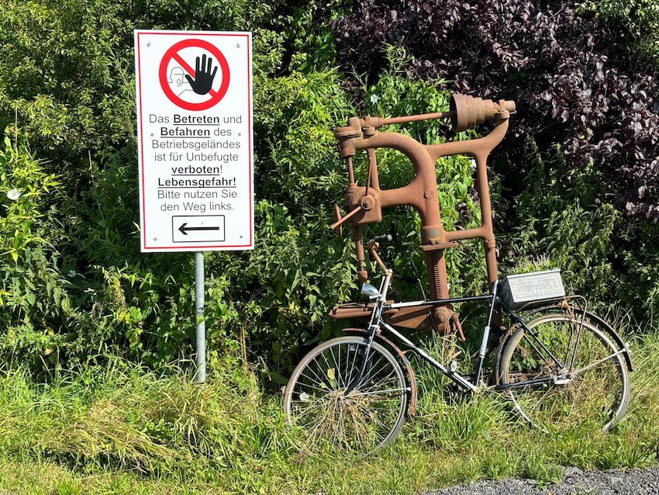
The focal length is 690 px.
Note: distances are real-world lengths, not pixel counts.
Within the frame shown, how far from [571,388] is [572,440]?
40cm

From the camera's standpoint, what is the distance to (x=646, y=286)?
16.8 ft

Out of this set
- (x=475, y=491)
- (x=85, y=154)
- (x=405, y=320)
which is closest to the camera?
(x=475, y=491)

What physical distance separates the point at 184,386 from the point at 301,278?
3.25 ft

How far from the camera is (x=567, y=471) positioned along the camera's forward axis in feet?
12.8

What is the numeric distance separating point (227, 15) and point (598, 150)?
289 cm

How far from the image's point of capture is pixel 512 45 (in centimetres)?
549

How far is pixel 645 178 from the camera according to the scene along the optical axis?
16.0ft

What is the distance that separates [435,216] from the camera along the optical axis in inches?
168

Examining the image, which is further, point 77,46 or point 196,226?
point 77,46

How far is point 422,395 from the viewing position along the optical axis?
176 inches

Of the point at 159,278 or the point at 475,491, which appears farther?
the point at 159,278

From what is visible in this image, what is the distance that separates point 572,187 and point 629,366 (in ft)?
4.71

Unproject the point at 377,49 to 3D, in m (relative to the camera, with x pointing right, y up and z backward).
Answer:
(0.39, 1.61, -5.64)

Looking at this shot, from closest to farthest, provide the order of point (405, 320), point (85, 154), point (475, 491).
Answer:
point (475, 491), point (405, 320), point (85, 154)

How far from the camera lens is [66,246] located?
509 cm

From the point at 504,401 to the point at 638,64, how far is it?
2995 millimetres

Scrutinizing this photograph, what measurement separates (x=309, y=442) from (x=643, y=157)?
308 cm

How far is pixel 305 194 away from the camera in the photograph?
4.90 metres

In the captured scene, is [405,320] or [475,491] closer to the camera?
[475,491]

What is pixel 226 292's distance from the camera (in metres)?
4.79

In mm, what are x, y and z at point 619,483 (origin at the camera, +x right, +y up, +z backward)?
(1597, -1299, -3807)

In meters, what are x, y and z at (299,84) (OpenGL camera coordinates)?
(-0.21, 1.16, -4.90)
